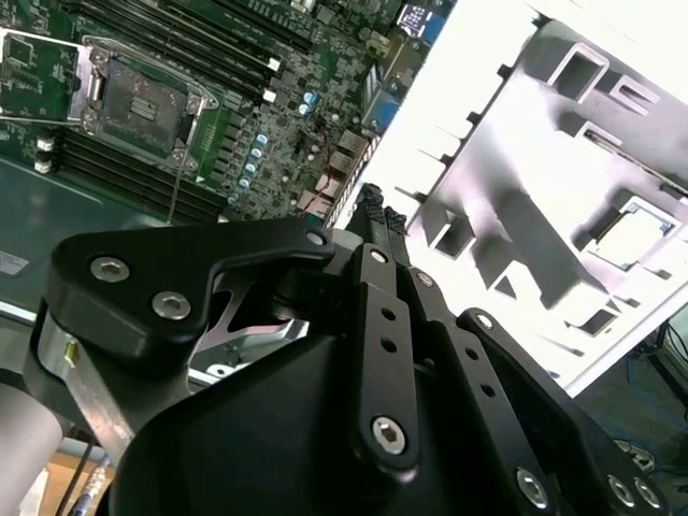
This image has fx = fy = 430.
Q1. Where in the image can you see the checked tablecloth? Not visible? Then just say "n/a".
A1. n/a

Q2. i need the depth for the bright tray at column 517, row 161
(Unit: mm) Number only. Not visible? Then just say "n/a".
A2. 355

